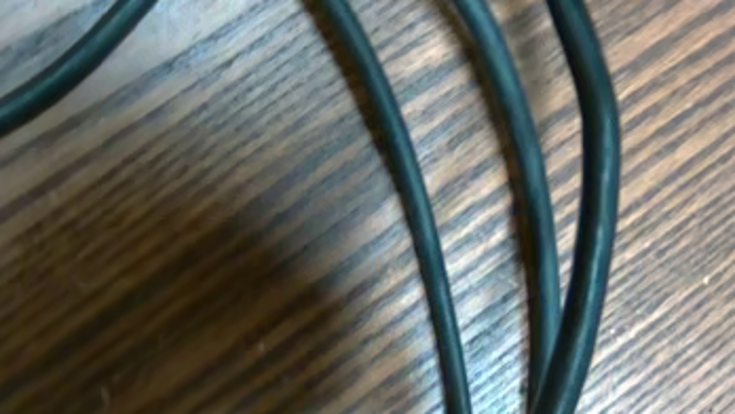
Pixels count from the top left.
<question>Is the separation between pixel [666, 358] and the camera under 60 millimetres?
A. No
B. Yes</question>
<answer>A</answer>
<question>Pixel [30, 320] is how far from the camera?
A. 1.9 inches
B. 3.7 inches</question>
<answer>B</answer>
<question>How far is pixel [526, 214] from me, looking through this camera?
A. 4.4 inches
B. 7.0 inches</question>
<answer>A</answer>
